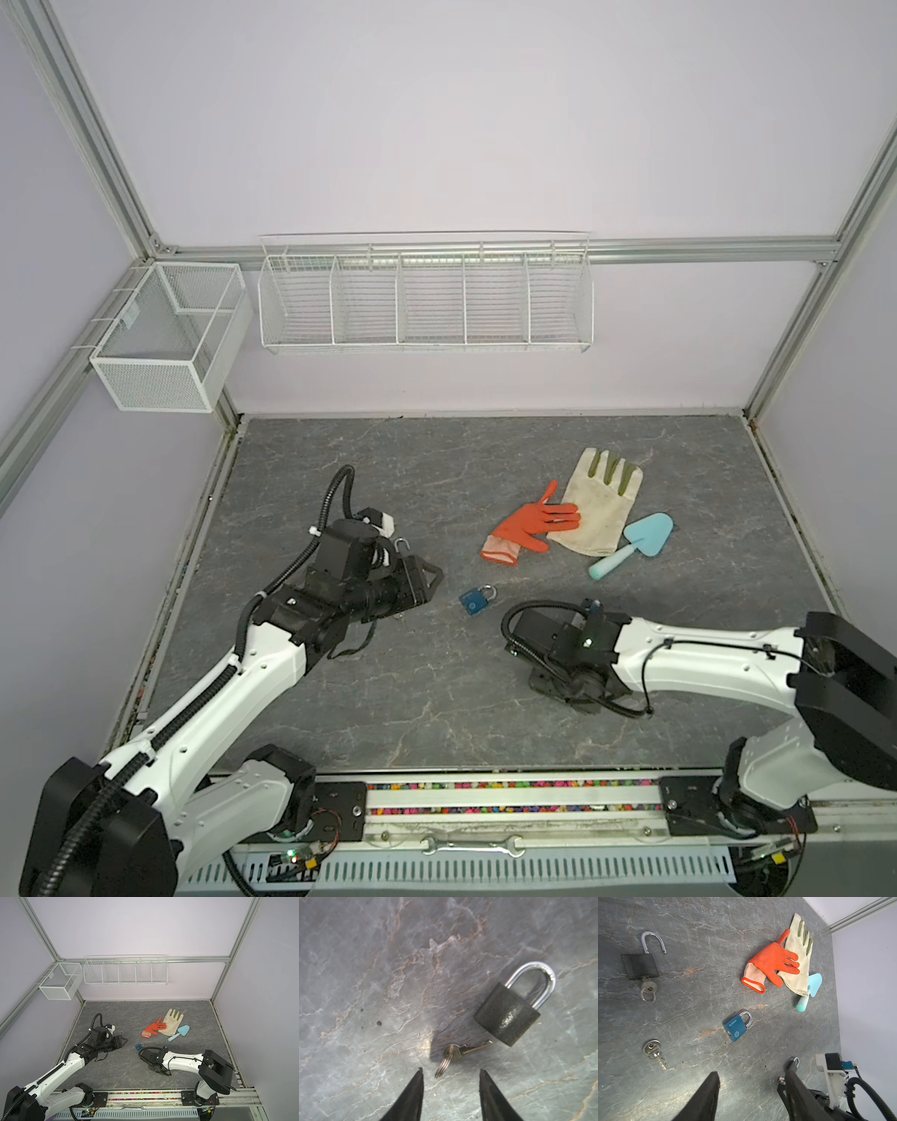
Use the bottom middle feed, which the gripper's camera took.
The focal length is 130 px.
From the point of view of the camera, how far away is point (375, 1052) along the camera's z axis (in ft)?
0.381

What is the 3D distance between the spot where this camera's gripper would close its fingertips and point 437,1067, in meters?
0.018

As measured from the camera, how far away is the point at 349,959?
0.096 m

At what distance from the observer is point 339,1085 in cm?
13.4

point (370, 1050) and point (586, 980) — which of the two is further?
point (370, 1050)

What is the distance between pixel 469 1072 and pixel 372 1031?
0.089 metres

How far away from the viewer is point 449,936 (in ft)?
0.266

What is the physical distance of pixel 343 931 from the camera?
3.57 inches

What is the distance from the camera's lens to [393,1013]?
103 millimetres

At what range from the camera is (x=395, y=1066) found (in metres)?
0.117

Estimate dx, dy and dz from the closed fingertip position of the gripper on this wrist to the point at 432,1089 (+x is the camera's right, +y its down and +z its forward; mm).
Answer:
(-16, 21, 22)

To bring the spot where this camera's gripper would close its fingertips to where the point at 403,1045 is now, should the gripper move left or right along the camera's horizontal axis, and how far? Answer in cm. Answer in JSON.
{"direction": "left", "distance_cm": 4.0}

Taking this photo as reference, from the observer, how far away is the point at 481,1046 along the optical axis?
9.9cm

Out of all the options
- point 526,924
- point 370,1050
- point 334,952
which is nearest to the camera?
point 526,924

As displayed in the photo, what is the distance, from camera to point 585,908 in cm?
6.7

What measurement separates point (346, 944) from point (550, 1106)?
200 mm

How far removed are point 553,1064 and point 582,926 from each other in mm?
88

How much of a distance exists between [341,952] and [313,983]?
3.8cm

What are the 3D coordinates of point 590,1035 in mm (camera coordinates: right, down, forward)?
(99, 17, 85)

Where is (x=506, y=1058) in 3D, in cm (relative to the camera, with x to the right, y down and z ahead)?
(4.6, 3.6, 9.9)

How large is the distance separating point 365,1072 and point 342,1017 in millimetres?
53

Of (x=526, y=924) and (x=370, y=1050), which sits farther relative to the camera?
(x=370, y=1050)

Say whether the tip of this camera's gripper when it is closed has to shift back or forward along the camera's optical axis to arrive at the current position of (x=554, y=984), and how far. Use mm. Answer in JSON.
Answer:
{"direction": "back", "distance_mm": 23}

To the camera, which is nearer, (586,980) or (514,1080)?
(586,980)

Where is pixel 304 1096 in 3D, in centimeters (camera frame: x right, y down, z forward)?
(-15.9, 9.1, 14.7)

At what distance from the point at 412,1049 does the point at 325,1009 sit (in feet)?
0.269

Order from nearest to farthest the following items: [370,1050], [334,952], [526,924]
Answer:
[526,924] < [334,952] < [370,1050]
